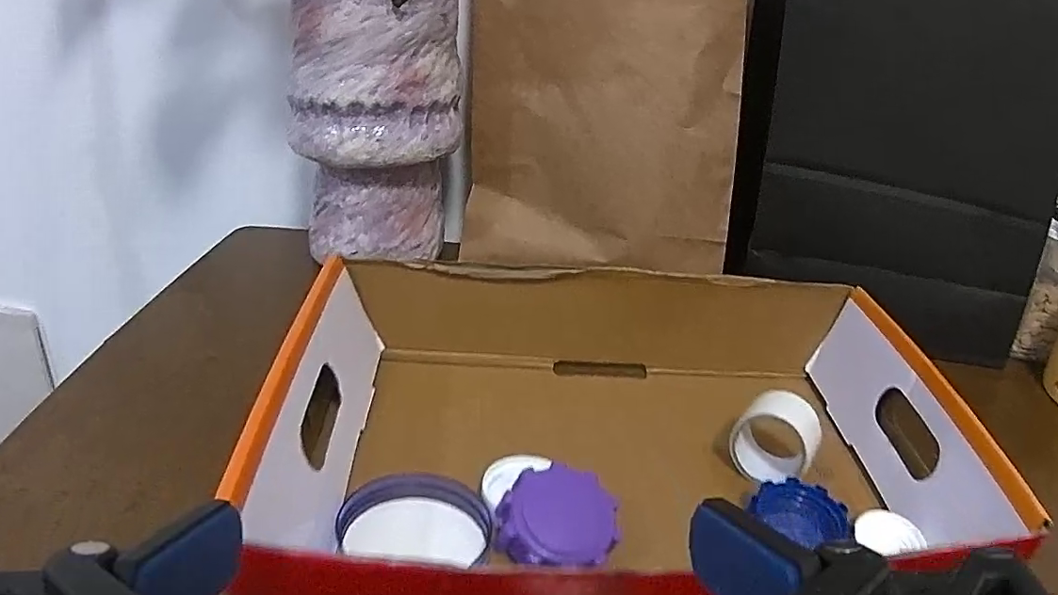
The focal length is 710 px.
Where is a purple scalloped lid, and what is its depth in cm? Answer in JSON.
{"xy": [563, 524], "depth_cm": 27.9}
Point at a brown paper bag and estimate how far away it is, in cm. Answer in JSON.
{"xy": [601, 101], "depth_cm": 48.8}
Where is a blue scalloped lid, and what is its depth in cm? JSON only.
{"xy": [799, 515], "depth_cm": 29.7}
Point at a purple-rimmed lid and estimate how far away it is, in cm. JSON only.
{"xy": [413, 531], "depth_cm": 29.9}
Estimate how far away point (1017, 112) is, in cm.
37.4
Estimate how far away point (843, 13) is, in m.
0.39
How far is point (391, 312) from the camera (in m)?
0.42
